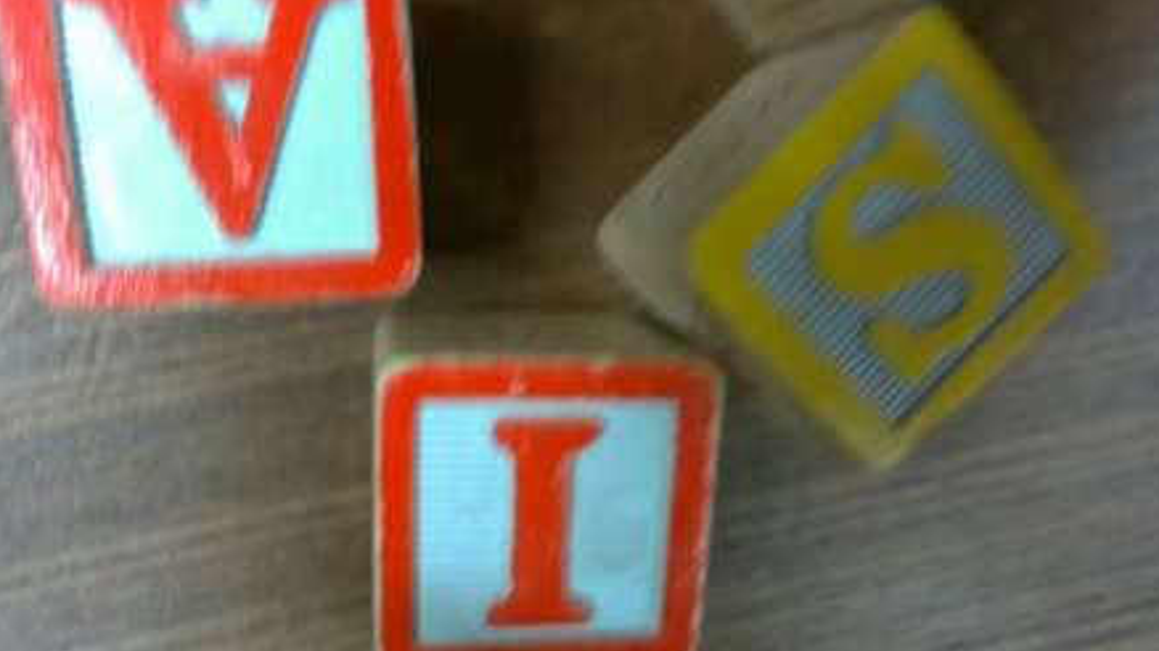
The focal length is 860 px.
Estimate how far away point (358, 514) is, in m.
0.105
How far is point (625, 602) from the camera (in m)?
0.078
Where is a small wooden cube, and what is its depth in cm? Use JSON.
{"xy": [858, 236], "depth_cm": 7.3}
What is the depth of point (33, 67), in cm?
6.2
